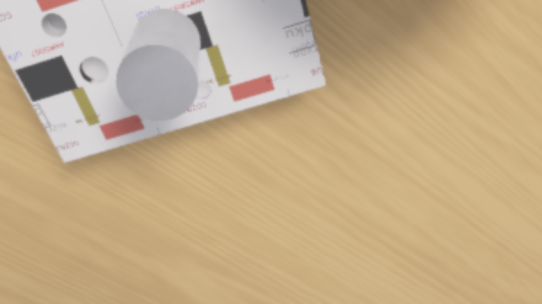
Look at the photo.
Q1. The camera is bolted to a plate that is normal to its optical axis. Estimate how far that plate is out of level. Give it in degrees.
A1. Roughly 30°

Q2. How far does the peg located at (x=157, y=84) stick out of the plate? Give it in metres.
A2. Roughly 0.06 meters

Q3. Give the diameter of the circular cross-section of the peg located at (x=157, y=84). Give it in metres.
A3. Roughly 0.04 meters

